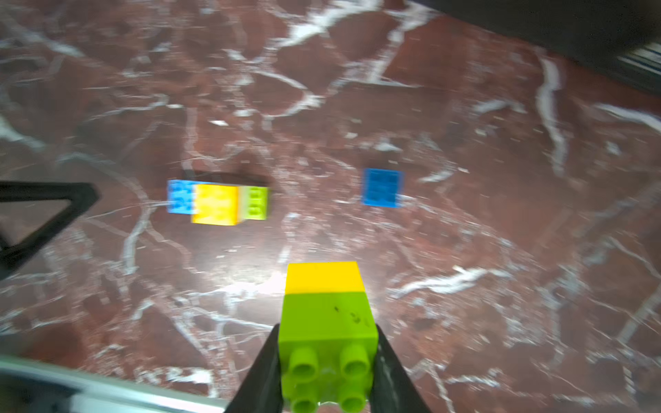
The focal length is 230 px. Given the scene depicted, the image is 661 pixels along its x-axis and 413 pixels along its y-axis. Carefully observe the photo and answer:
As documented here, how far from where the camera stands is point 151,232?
0.261m

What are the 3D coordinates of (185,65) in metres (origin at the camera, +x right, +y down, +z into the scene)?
(-0.149, -0.136, 0.246)

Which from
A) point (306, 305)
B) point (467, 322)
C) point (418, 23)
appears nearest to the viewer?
point (306, 305)

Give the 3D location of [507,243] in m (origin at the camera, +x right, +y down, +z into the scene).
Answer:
(0.200, 0.042, 0.253)

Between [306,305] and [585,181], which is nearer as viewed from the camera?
[306,305]

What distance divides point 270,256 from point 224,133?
0.135m

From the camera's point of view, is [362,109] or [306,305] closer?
[306,305]

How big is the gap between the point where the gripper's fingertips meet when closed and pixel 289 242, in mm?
168

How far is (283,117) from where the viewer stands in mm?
248

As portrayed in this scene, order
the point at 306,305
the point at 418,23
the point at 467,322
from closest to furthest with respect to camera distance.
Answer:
the point at 306,305 < the point at 418,23 < the point at 467,322

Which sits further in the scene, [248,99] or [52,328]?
[52,328]

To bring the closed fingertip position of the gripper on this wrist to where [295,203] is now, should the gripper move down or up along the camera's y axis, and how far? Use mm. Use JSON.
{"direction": "up", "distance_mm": 49}

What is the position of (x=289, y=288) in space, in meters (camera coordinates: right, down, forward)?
(-0.014, 0.032, 0.092)

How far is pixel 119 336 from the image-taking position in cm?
27.1

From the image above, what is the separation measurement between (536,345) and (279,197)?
33.0 centimetres

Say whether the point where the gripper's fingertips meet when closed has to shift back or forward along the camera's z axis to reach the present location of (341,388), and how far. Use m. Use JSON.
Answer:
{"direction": "back", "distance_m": 0.018}

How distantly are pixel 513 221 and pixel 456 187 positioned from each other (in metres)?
0.072

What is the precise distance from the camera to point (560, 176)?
24.7 centimetres

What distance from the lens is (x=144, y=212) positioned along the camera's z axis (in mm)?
259

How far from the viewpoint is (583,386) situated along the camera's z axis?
10.38 inches

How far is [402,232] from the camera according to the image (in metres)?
0.255

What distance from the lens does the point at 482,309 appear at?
25.9 centimetres

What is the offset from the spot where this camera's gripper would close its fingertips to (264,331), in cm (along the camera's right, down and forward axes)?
(-7.0, 8.8, 17.2)

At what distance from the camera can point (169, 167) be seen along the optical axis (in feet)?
0.836

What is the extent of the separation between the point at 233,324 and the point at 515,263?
1.060ft

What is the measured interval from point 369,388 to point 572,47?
1.119ft

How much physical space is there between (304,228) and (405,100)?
0.167 meters
